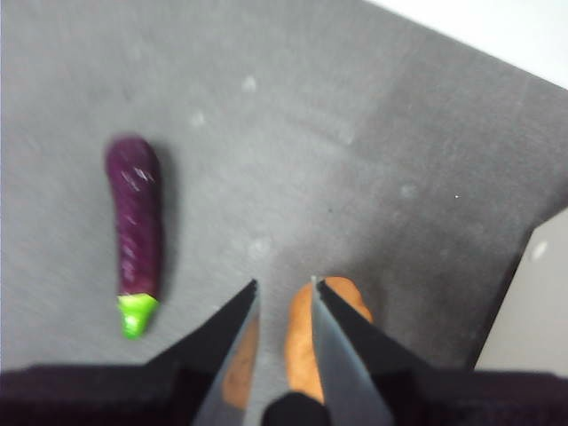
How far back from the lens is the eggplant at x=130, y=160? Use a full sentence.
From the viewpoint of this photo, the eggplant is 0.330 meters away.
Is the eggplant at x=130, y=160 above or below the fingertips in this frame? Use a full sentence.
The eggplant at x=130, y=160 appears above the fingertips in the frame.
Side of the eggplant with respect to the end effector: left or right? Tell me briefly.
Measured against the claw, the eggplant lies left.
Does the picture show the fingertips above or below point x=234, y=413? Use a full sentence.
The fingertips appear above point x=234, y=413 in the picture.
